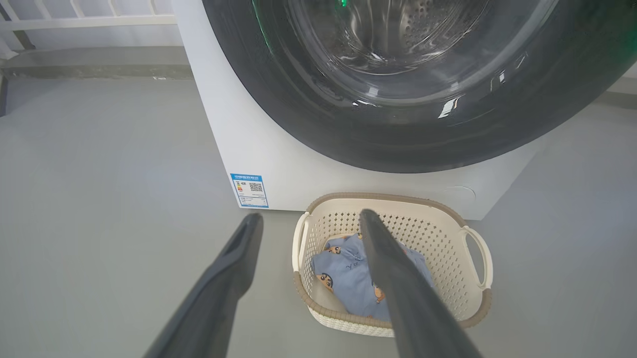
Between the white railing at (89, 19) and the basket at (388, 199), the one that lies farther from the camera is the white railing.
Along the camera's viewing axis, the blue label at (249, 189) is 21.3 inches out.
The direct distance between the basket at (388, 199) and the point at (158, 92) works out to 39.8 inches.
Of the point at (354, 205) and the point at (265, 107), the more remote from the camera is the point at (354, 205).
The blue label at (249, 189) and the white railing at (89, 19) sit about 41.5 inches from each other.
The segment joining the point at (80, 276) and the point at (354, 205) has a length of 21.9 inches.
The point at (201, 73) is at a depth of 14.0 inches.
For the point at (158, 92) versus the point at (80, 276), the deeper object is the point at (158, 92).
